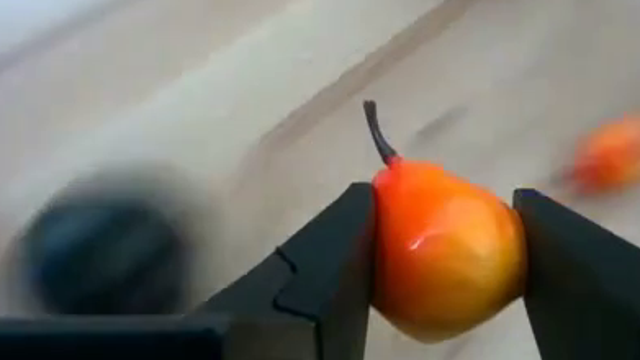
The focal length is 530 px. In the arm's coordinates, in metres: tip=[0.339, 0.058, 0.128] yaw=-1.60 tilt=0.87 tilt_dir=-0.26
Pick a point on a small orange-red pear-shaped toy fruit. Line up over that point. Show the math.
Small orange-red pear-shaped toy fruit: pixel (450, 236)
Where the gripper would land: (444, 208)
Error right in the picture ≈ -0.005 m
Error up in the picture ≈ -0.010 m
Picture right, in the arm's axes = (cos(yaw), sin(yaw)) = (cos(-1.60), sin(-1.60)) = (-0.029, -1.000)
Picture up, in the arm's axes = (-sin(yaw), cos(yaw)) = (1.000, -0.029)
Move = error right × picture right + error up × picture up = -0.005 × (-0.029, -1.000) + (-0.010) × (1.000, -0.029) = (-0.010, 0.005) m
Goal = tip + move = (0.339, 0.058) + (-0.010, 0.005) = (0.329, 0.063) m
Length of the move = √((-0.010)² + 0.005²) = 0.011 m
Lined up before the move (within 0.02 m)? 0.011 < 0.02, so yes
